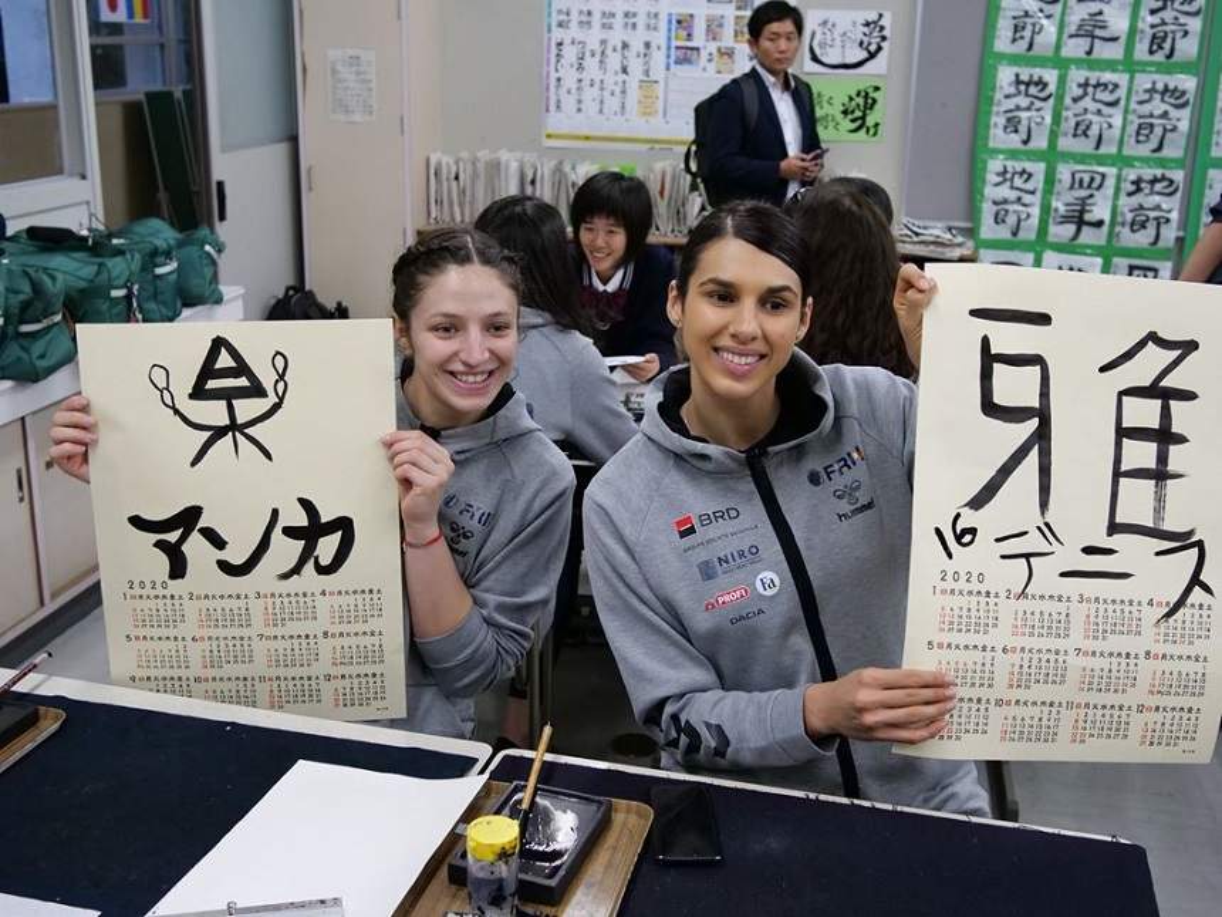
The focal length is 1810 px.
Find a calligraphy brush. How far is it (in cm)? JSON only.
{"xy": [532, 785], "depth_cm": 186.0}
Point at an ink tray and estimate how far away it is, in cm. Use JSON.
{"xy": [547, 840], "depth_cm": 185.9}
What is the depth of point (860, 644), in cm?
217.5
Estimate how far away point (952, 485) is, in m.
1.959
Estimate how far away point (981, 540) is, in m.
1.957
